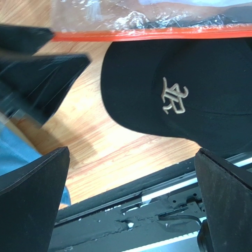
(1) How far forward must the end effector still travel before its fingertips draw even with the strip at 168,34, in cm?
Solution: 15.0 centimeters
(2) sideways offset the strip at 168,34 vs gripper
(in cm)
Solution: right: 4.0 centimeters
